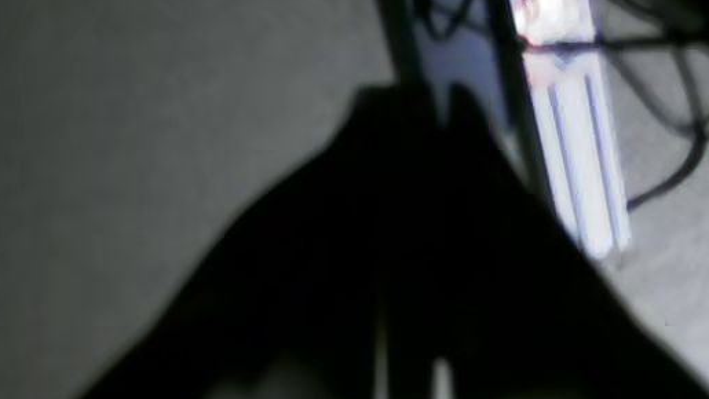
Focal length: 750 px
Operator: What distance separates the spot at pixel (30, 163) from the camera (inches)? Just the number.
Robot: 26.3
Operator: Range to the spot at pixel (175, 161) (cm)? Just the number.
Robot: 66.5
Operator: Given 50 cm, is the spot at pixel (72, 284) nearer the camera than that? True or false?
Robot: False
